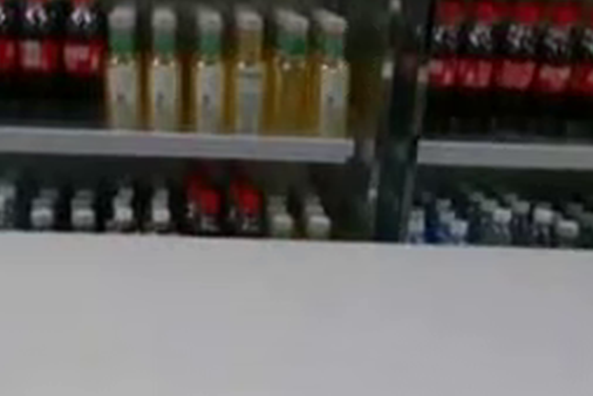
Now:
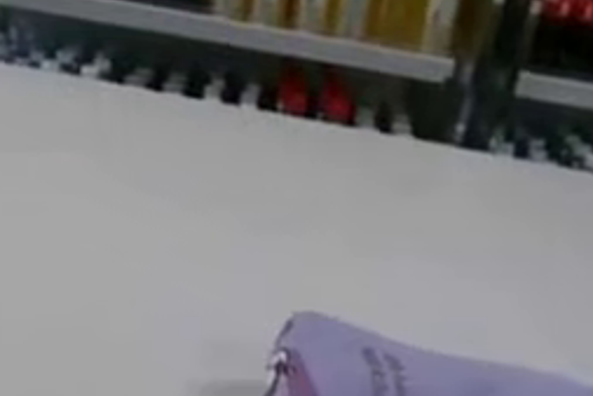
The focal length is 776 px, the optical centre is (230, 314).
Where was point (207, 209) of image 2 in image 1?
[154, 366]
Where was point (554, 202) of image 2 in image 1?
[496, 288]
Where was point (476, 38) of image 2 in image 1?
[371, 115]
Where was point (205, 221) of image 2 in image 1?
[154, 380]
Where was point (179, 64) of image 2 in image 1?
[84, 180]
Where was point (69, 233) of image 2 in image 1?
out of view
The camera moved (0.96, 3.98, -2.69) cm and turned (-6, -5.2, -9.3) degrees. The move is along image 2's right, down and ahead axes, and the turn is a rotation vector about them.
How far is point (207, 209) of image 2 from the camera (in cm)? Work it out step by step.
Match in image 1: (154, 366)
Lens distortion: small
With the camera's turn undone = (154, 366) rotated by (6, 5.2, 9.3) degrees = (224, 278)
Shift in y = 278 − 209 = 69 px
Pixels from centre = 278 − 314 = -36 px
Depth = (focal length × move down − pixels from centre × move ahead) / shift = (776 × 3.98 − (-36) × (-2.69)) / 69 = (3088.48 − 96.84) / 69 = 2991.64 / 69 = 43.4 cm
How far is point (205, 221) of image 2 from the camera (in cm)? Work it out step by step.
Match in image 1: (154, 380)
Lens distortion: small
With the camera's turn undone = (154, 380) rotated by (6, 5.2, 9.3) degrees = (222, 291)
Shift in y = 291 − 221 = 70 px
Pixels from centre = 291 − 314 = -23 px
Depth = (focal length × move down − pixels from centre × move ahead) / shift = (776 × 3.98 − (-23) × (-2.69)) / 70 = (3088.48 − 61.87) / 70 = 3026.61 / 70 = 43.2 cm
